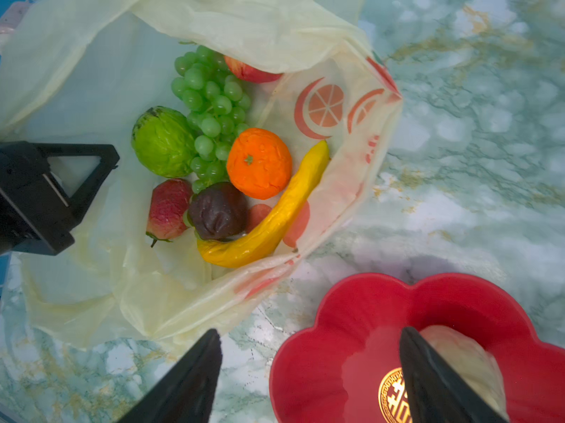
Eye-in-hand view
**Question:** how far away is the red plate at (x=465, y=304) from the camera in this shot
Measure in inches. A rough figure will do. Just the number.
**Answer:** 7

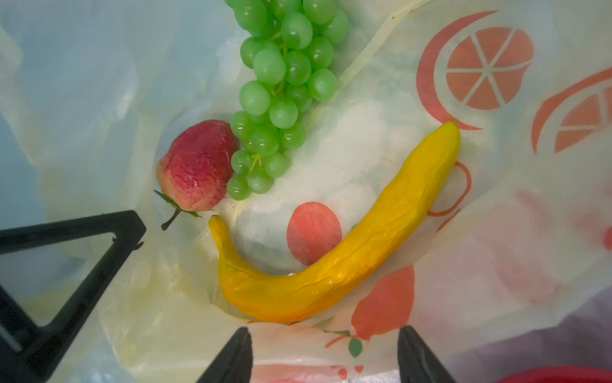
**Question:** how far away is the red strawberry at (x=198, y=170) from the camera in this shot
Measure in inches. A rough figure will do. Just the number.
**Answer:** 8

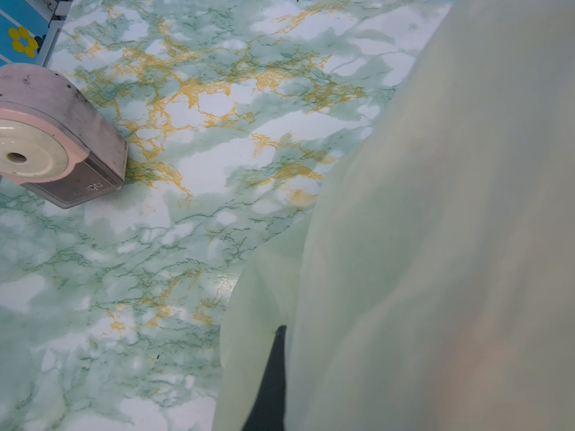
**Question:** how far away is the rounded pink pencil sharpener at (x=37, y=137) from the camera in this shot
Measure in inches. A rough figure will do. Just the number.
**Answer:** 6

